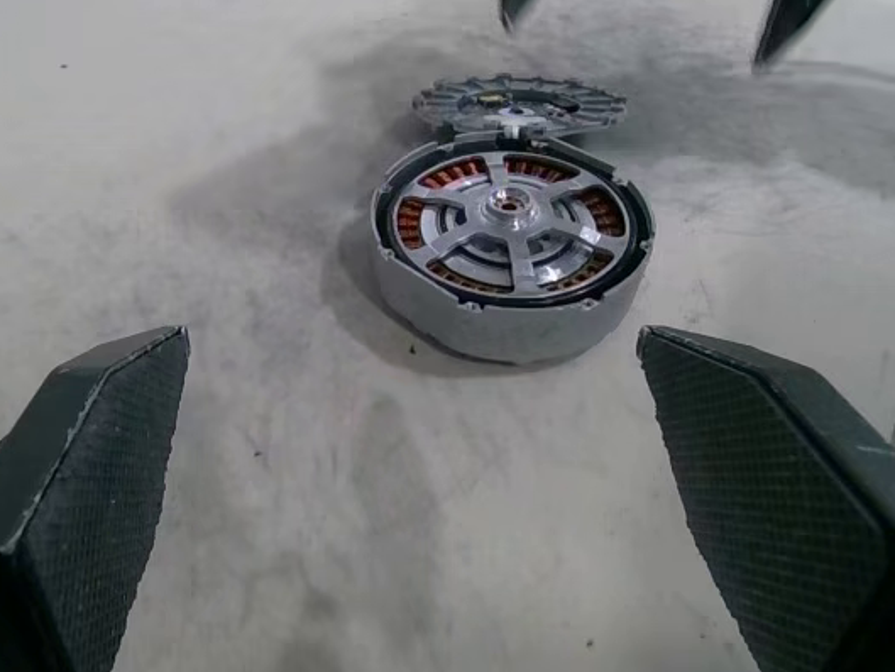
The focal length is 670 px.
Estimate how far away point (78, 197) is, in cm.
28.0
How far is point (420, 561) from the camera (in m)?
0.17
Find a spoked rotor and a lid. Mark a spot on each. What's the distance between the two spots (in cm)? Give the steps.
Spoked rotor: at (506, 215), depth ≈ 21.4 cm
Lid: at (521, 104), depth ≈ 28.7 cm
Gap across the image ≈ 6.2 cm
Depth gap = 28.7 - 21.4 = 7.3 cm
Total distance = √(gap across the image² + depth gap²) = √(6.2² + 7.3²) = 9.6 cm
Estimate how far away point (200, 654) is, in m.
0.15
